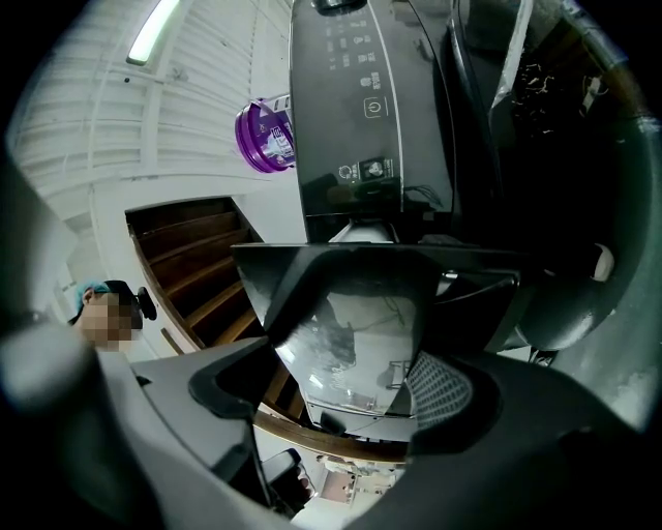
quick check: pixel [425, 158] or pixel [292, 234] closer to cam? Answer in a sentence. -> The closer one is pixel [425, 158].
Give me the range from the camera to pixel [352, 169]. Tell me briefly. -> Approximately 117 mm.
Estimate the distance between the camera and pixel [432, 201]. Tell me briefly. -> Estimated at 109 mm.
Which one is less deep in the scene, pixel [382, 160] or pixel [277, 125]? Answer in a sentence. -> Pixel [382, 160] is the nearer one.
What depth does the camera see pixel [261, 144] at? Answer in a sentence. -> The camera is 229 mm from pixel [261, 144].
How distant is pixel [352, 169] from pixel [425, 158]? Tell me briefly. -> Somewhere around 59 mm.
